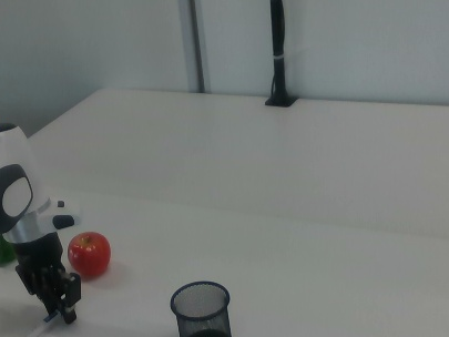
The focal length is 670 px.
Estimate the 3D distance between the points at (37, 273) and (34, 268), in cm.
4.5
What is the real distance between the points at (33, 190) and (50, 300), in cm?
23.4
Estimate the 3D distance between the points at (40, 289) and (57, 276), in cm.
6.8
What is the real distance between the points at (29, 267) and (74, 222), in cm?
10.8
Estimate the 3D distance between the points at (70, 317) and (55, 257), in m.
0.118
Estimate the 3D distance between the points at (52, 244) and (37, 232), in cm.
4.4
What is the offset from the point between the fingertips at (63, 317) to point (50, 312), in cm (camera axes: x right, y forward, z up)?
-2.4, 0.1, 1.0
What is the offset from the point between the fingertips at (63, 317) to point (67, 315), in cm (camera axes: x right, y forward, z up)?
1.1, -3.0, 0.7
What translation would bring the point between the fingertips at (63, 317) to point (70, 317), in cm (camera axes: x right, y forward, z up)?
1.7, -3.1, 0.4
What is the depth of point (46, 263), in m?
1.077
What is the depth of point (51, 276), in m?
1.099
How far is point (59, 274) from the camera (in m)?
1.093
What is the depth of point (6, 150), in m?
0.968
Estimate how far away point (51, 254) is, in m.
1.079
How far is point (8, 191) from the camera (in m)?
0.936
